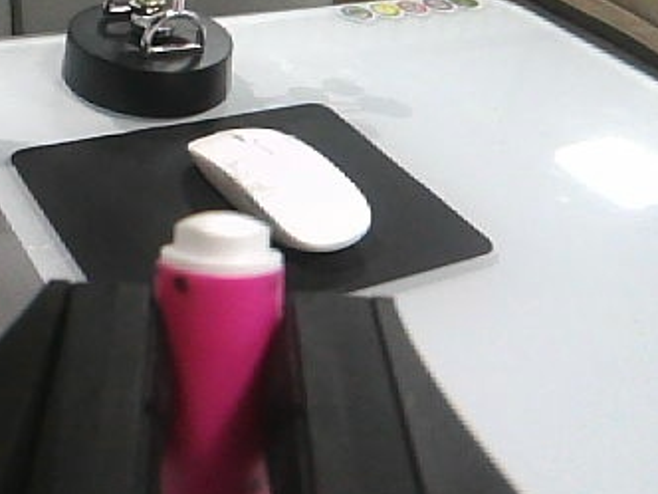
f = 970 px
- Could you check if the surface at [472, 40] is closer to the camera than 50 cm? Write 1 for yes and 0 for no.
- 0
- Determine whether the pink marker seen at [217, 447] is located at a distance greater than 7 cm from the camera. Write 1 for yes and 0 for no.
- 1
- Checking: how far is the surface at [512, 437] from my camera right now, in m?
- ~0.413 m
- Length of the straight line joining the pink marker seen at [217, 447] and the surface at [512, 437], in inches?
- ~12.4 in
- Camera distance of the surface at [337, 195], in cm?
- ~49.3 cm
